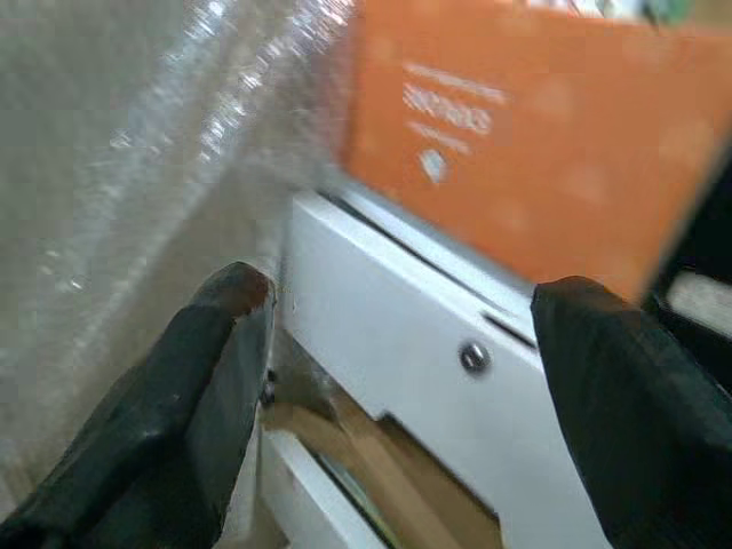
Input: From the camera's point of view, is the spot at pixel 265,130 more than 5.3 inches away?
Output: Yes
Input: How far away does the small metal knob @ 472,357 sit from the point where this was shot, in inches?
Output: 10.6
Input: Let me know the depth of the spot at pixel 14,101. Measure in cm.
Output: 23.1
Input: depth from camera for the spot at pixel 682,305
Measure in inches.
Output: 7.7
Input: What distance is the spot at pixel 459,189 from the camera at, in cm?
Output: 27.4
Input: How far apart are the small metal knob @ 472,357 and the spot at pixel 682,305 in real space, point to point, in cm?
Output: 11.0
